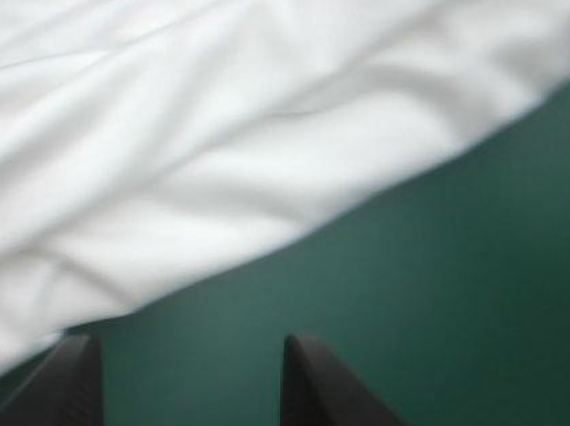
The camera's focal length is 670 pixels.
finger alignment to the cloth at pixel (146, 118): left: 1.9 centimetres / up: 0.6 centimetres
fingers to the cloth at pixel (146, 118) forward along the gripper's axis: 18.1 centimetres
